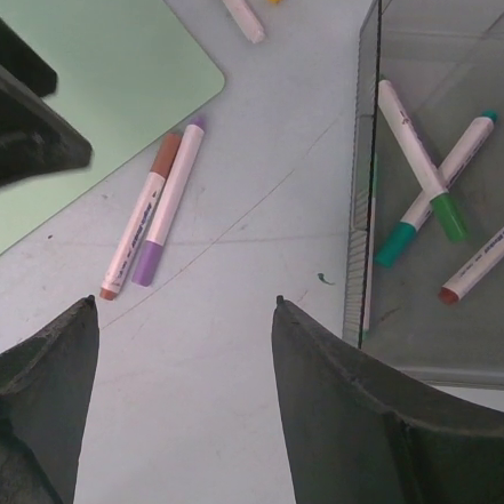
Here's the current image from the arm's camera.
<question>How big is the sideways gap from the hand to the purple marker at pixel (153, 247), and which way?
1: left: 2.2 centimeters 2: right: 2.2 centimeters</question>
<answer>1</answer>
<question>If the gripper were to line up with the white marker at pixel (244, 17), would it shift left or right?
1: right 2: left</question>
<answer>1</answer>
<question>Is the teal-capped marker at pixel (476, 135) left or right of the robot hand?
1: left 2: right</question>
<answer>2</answer>
<question>Tell me the along-axis distance from the gripper's tips to the white marker at pixel (244, 17).
1: 26.7 centimeters 2: 44.5 centimeters</question>
<answer>1</answer>
<question>How far forward of the tool tip is the purple marker at pixel (153, 247), along the tool axis?
1: 27.2 centimeters 2: 13.2 centimeters</question>
<answer>2</answer>
